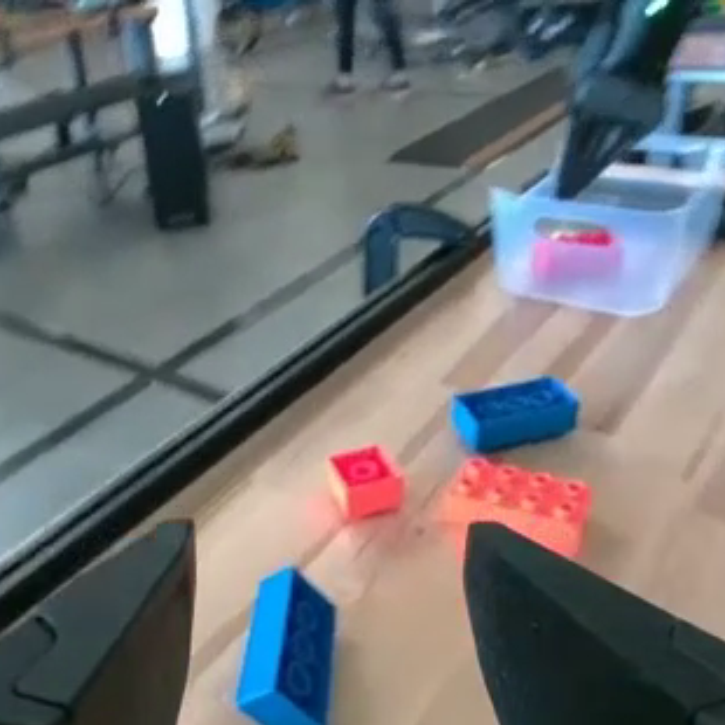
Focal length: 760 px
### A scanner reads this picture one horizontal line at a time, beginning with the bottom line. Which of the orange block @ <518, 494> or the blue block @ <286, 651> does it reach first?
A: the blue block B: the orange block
A: the blue block

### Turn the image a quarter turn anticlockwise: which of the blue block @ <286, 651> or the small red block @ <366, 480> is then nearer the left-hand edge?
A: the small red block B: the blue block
A: the small red block

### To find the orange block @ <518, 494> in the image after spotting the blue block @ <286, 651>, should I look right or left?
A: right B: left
A: right

